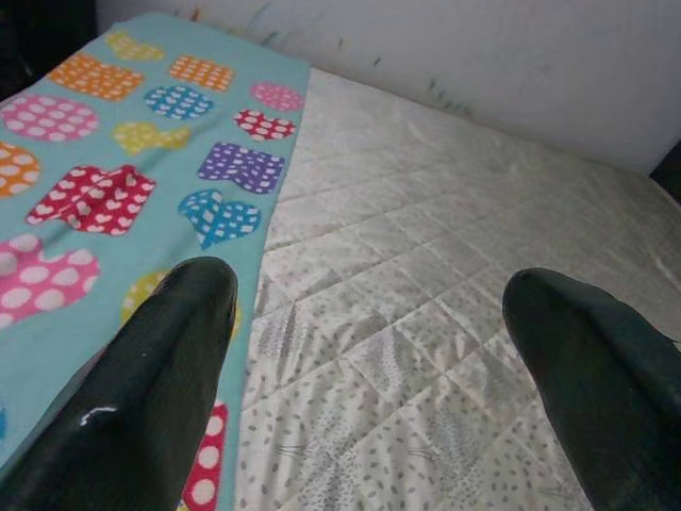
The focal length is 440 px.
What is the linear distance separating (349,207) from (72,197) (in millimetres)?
421

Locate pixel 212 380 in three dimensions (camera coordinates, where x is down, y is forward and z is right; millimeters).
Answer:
(25, 87, -27)

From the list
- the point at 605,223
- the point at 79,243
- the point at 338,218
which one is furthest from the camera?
the point at 605,223

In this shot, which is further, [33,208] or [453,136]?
[453,136]

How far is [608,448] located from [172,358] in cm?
7.0

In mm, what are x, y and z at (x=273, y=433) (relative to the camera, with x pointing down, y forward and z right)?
(179, 435, -71)

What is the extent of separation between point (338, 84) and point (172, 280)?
1.211 metres

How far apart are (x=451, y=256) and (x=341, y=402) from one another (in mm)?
375

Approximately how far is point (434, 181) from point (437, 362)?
0.493m

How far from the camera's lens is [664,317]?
0.842m

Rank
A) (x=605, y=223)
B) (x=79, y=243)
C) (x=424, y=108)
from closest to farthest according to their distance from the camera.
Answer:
(x=79, y=243)
(x=605, y=223)
(x=424, y=108)

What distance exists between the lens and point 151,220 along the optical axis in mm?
590

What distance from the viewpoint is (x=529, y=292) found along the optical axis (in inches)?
3.69

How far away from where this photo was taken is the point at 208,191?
2.214 ft

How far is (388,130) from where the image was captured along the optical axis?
1.077 m

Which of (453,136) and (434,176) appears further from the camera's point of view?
(453,136)

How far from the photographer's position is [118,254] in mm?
531

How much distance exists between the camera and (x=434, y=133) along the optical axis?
116.2 centimetres

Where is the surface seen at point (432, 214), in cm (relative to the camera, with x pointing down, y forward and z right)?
(-7.9, 84.6, 17.1)

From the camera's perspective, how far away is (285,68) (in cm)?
114.7

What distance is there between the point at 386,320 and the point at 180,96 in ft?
2.026

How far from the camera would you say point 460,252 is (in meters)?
0.776

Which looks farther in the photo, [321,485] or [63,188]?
[63,188]
